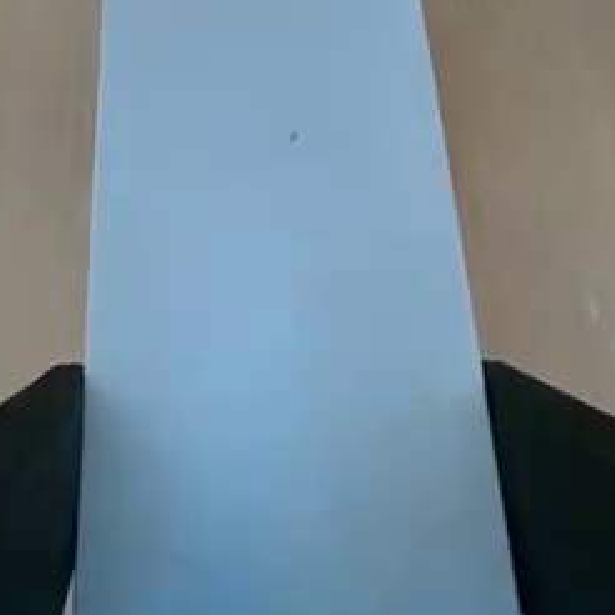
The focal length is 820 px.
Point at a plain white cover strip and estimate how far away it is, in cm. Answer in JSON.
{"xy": [296, 588], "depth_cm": 8.7}
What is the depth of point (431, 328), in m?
0.098
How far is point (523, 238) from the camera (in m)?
0.148
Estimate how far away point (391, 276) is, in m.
0.100
